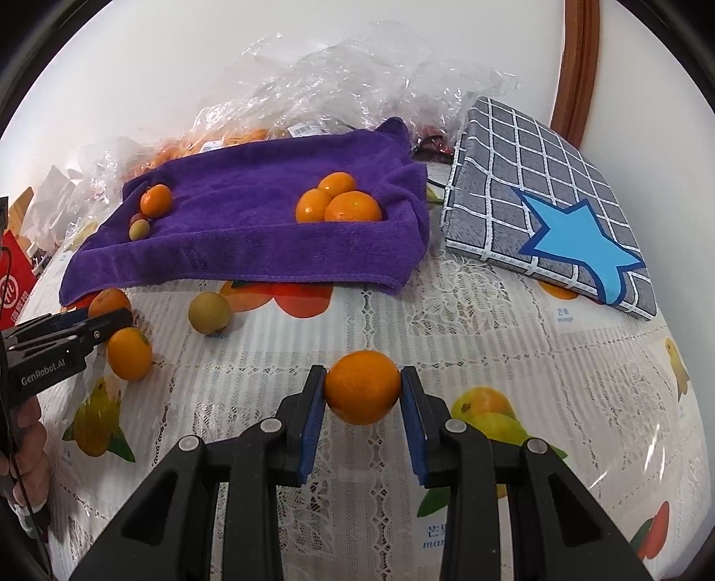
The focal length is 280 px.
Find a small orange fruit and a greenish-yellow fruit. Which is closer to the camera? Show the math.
Small orange fruit: pixel (363, 384), depth ~ 10.3 cm
Greenish-yellow fruit: pixel (209, 311), depth ~ 14.8 cm
Compare the depths: 10.3 < 14.8
Answer: small orange fruit
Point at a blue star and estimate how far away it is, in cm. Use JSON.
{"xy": [572, 237], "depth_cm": 19.7}
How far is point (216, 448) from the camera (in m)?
0.07
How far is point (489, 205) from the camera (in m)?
0.22
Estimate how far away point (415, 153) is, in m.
0.33
